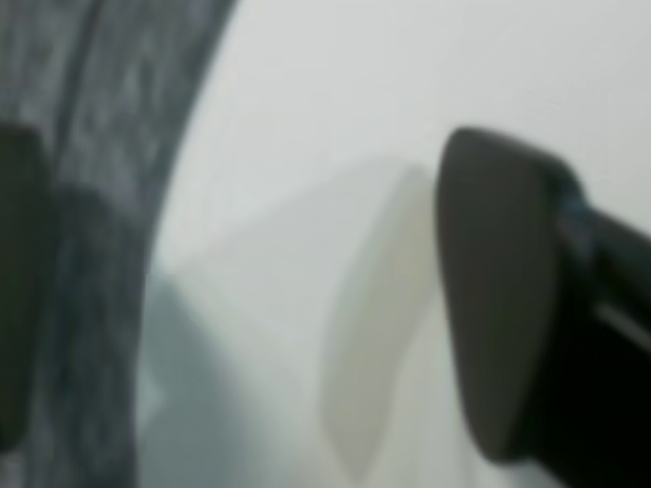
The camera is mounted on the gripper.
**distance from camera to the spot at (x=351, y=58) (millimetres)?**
108

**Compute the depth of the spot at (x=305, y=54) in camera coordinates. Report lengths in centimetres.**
10.8

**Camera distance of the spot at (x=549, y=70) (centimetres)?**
10.8

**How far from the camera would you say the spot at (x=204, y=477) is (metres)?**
0.115

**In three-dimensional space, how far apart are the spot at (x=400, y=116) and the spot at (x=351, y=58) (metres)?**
0.010

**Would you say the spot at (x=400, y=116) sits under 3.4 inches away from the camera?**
no

